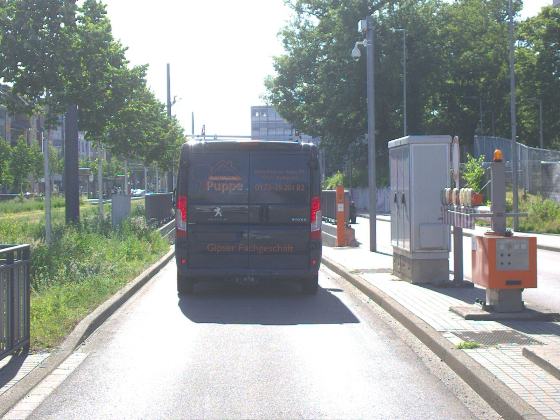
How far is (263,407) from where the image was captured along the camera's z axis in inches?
322

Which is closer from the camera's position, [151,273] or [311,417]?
[311,417]

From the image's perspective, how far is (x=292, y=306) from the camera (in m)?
14.9

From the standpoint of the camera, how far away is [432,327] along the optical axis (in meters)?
11.8

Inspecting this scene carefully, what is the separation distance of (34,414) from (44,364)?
80.3 inches

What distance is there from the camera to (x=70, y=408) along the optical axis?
26.3 ft

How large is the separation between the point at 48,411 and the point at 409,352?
3912 mm

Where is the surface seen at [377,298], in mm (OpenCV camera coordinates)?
(1303, 1184, 16106)

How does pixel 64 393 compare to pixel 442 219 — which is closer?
pixel 64 393

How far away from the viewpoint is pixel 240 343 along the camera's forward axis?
11.4 m

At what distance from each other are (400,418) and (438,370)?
219 cm

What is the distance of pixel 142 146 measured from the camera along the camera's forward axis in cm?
4336

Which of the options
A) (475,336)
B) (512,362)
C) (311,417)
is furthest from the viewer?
(475,336)

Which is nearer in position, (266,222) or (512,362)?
(512,362)

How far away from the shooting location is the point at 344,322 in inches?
518

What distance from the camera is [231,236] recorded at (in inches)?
628

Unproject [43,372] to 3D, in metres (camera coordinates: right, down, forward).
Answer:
(-1.84, 1.27, 9.36)

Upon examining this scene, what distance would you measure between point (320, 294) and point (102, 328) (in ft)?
16.1

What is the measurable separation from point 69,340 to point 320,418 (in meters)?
3.96

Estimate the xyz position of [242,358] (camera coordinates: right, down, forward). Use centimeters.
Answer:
(-33, 128, 1044)

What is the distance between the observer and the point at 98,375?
9.39m

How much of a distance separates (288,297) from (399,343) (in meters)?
4.85

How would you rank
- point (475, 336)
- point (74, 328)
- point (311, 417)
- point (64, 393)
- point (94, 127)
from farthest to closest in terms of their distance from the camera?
1. point (94, 127)
2. point (74, 328)
3. point (475, 336)
4. point (64, 393)
5. point (311, 417)
